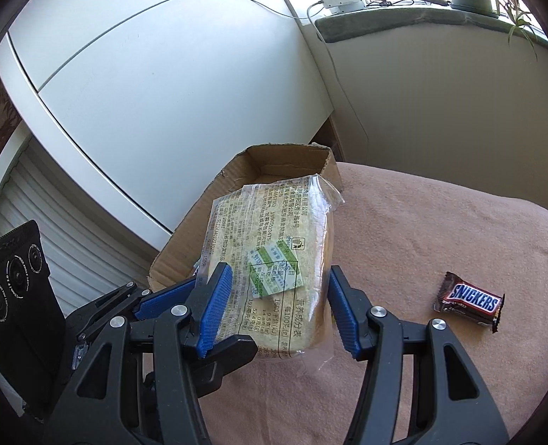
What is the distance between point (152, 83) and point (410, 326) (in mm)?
426

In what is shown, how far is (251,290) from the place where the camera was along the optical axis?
0.367 feet

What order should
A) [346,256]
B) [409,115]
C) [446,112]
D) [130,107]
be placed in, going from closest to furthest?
1. [346,256]
2. [130,107]
3. [446,112]
4. [409,115]

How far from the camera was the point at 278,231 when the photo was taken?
0.395 ft

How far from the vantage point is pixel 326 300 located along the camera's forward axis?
0.357ft

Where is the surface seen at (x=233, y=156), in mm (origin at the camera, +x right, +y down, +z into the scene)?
(-86, -139, 435)

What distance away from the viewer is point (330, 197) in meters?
0.126

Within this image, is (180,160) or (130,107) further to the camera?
(180,160)

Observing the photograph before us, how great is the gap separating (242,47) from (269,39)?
9.6cm

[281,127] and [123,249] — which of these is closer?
[123,249]

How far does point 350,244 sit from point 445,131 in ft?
1.719

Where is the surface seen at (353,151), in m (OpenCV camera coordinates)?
(0.298, -0.263, 0.741)

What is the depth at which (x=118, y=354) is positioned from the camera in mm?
47

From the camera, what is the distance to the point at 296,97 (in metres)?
0.521

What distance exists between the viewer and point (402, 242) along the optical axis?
0.203 meters

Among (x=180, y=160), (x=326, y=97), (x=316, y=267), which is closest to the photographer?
(x=316, y=267)

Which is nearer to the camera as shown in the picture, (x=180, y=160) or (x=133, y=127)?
(x=133, y=127)

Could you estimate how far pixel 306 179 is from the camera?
0.129 m

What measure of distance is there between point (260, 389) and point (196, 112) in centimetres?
43.1

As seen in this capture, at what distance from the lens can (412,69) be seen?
1.192 feet

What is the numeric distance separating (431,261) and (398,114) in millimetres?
518

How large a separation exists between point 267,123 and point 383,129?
37.5cm

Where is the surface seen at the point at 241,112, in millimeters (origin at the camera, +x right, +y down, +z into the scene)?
(-69, -234, 418)
